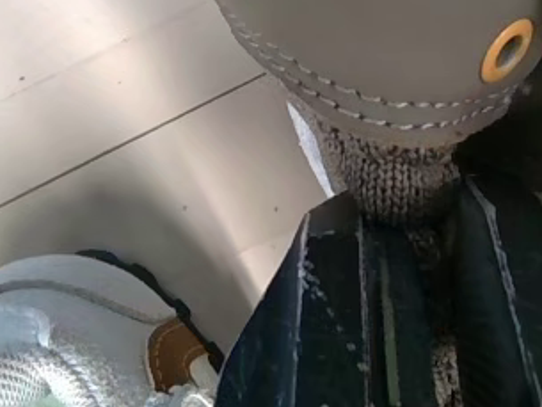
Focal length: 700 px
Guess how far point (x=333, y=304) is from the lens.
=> The camera is separated from point (x=333, y=304) by 6.5 cm.
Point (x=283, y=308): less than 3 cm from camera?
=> No
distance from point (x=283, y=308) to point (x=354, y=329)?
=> Between point (x=283, y=308) and point (x=354, y=329), the distance is 0.7 cm.
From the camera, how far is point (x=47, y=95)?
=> Looking through the camera, point (x=47, y=95) is about 16.3 cm away.
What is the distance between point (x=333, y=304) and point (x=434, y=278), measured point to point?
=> Measured point to point, point (x=333, y=304) and point (x=434, y=278) are 2.1 cm apart.
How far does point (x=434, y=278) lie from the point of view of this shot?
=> The camera is separated from point (x=434, y=278) by 8.2 cm.
